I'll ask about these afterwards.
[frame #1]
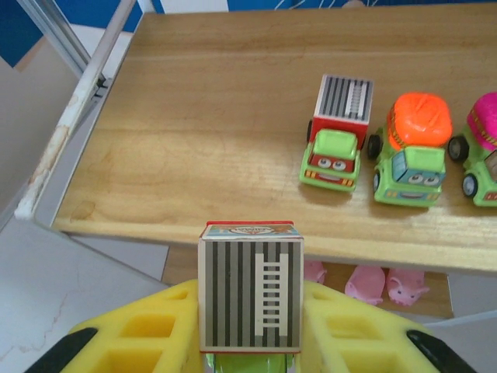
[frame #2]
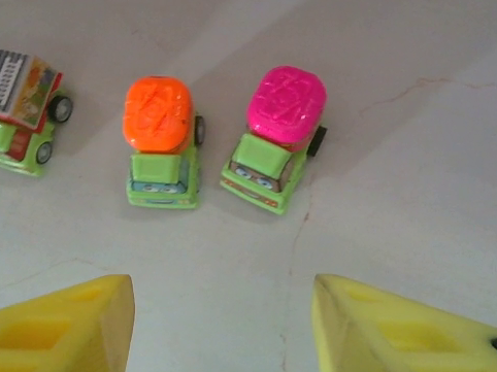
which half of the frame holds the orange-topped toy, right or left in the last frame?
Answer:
Left.
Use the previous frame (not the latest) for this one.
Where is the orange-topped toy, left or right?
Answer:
Right.
